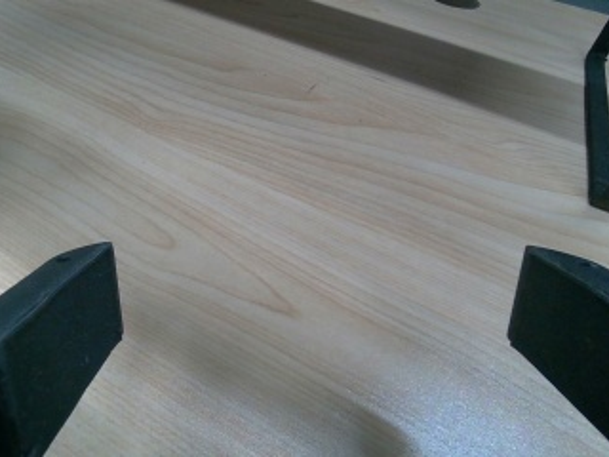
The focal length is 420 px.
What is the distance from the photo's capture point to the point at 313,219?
11.6 cm

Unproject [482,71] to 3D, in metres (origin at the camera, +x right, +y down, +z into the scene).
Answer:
(0.084, -0.074, 0.201)

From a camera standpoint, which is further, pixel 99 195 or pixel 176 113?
pixel 176 113

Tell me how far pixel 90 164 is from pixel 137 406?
0.07m

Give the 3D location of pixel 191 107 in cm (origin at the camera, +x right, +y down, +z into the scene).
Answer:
(-4.0, -4.3, 14.3)

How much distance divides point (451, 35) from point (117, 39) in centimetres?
17.1

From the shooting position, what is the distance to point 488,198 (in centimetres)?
13.6

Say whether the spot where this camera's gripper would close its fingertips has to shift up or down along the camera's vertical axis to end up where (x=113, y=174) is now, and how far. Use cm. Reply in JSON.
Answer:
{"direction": "up", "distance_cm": 2.2}

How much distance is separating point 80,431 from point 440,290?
0.278 ft

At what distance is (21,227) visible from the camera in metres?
0.10

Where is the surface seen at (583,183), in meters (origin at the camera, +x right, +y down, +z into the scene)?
(0.097, -0.016, 0.150)

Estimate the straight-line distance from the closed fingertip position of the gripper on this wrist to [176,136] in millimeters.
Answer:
59

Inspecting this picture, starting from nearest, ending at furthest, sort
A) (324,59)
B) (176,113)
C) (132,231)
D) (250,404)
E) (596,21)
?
(250,404), (132,231), (176,113), (324,59), (596,21)

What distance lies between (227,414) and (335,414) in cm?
2.1

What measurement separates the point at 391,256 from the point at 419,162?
0.150 feet

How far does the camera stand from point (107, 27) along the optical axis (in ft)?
0.57

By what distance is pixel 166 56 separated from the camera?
16.5cm

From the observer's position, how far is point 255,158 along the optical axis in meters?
0.13

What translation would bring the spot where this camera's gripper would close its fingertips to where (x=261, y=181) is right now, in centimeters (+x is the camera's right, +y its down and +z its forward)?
(-1.4, -2.0, 1.0)

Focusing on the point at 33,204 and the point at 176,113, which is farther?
the point at 176,113

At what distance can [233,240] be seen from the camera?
10.6cm

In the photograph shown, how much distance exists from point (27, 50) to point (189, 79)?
2.50 inches

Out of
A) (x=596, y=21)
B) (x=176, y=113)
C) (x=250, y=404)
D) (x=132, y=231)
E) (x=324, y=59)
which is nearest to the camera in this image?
(x=250, y=404)

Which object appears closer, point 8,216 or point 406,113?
point 8,216

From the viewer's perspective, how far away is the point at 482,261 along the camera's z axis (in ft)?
0.38

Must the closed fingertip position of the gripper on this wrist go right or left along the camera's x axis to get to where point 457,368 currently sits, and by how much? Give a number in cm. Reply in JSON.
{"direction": "right", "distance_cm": 3.2}

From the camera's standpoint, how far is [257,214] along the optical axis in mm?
114
